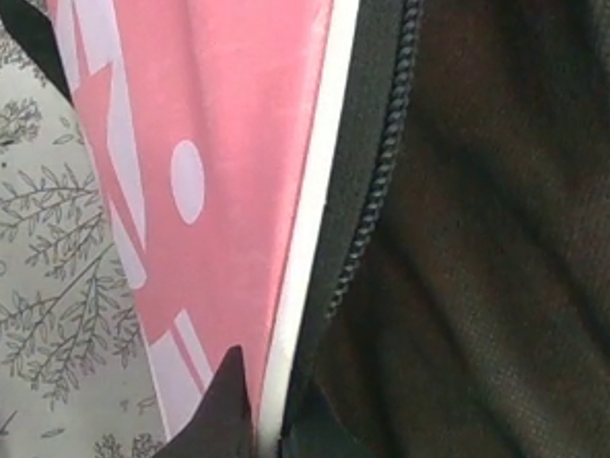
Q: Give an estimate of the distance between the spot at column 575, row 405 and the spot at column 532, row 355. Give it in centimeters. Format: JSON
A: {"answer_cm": 1.4}
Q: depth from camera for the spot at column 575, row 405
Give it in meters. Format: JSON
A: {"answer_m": 0.195}
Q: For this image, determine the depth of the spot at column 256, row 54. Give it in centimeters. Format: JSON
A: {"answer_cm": 11.9}
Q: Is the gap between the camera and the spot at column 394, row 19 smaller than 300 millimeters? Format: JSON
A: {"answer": true}
